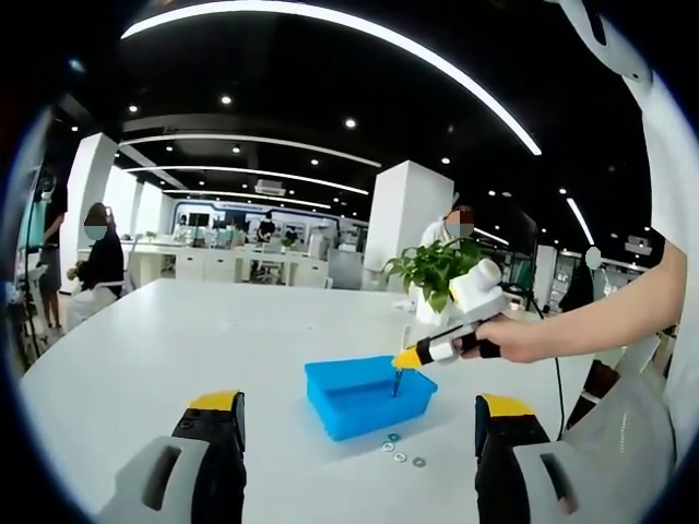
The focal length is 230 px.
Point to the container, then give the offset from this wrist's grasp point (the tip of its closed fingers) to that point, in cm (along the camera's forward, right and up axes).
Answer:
(355,395), offset (22.4, -1.3, -12.1)

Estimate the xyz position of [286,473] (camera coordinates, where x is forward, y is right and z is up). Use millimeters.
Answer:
(171, -79, -199)

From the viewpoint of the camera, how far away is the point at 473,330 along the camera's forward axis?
267 millimetres

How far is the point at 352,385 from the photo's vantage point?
0.358 metres

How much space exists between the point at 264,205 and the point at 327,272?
329.5 cm

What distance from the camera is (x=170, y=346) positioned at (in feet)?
1.107

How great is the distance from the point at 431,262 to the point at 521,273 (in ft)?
4.695

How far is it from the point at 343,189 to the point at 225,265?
141.71 inches

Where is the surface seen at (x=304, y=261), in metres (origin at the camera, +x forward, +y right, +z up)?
(2.919, -0.748, 0.294)

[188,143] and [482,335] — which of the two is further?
[188,143]

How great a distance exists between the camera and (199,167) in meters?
3.755

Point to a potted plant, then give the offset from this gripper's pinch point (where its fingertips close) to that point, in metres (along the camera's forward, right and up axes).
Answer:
[437, 269], offset (0.611, 0.245, 0.108)

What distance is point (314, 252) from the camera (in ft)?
11.453

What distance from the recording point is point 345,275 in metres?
2.922

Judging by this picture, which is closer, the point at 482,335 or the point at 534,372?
the point at 482,335

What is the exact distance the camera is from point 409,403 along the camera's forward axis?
0.281 meters

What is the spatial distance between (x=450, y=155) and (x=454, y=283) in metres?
3.469

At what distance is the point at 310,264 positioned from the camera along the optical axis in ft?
9.516

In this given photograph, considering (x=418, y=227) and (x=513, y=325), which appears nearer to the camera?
(x=513, y=325)
